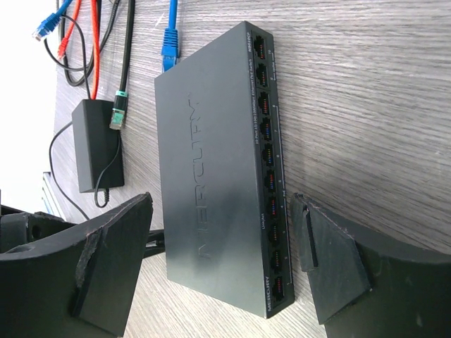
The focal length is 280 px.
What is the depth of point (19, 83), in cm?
60.6
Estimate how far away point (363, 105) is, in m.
0.128
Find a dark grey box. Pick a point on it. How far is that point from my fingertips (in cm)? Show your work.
Where the fingertips would meet: pixel (221, 202), depth ≈ 14.9 cm
Dark grey box: pixel (226, 229), depth ≈ 16.1 cm
Forward = object depth - fingertip depth = 16.1 - 14.9 = 1.2 cm
Right of the fingertips ≈ 0.3 cm
Down from the fingertips ≈ 1.7 cm
Total distance = sqrt(forward^2 + right^2 + down^2) = sqrt(1.2^2 + 0.3^2 + 1.7^2) = 2.1 cm
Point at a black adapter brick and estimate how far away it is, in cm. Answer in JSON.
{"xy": [96, 141], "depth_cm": 31.4}
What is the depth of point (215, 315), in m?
0.209
